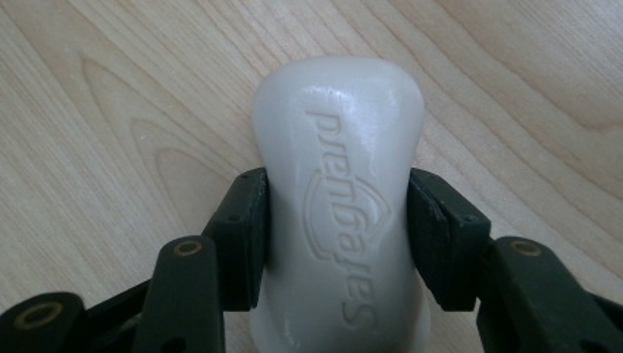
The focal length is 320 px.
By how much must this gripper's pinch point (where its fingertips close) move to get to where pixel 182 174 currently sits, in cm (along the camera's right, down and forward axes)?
(-5.5, -0.7, 0.2)

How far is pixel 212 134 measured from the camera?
11.5 centimetres

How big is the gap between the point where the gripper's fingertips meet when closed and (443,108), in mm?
49

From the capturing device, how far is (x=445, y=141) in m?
0.112

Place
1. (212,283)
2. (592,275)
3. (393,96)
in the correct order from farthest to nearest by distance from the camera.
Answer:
(592,275), (393,96), (212,283)

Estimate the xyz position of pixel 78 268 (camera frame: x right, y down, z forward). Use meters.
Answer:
(-0.083, 0.033, 0.114)

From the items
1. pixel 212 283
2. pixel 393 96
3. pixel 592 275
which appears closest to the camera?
pixel 212 283

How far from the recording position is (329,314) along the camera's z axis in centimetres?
7.2

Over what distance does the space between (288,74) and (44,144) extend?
0.102 m

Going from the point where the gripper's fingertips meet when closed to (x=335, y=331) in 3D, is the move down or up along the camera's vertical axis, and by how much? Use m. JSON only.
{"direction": "down", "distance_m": 0.028}

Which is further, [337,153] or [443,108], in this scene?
[443,108]

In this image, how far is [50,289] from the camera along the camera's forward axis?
11.3cm

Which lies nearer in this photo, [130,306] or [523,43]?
[130,306]

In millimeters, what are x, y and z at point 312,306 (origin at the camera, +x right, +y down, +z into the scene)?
(0, 30, 73)

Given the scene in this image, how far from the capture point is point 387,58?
4.53 inches

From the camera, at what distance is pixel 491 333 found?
0.214 ft

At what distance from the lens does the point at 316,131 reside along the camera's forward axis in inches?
2.97

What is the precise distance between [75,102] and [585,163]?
0.185 metres

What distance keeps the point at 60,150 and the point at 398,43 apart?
13.0cm

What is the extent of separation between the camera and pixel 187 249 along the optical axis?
0.066 meters

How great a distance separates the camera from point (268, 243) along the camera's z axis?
0.276ft

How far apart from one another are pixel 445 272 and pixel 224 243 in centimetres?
4.9

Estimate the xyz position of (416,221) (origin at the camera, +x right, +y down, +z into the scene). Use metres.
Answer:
(0.027, 0.012, 0.082)

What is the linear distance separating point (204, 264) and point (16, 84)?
0.394ft

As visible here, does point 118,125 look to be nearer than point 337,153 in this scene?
No

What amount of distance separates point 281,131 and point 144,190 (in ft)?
0.218

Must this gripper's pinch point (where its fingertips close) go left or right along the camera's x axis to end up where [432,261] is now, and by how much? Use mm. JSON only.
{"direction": "right", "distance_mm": 20}
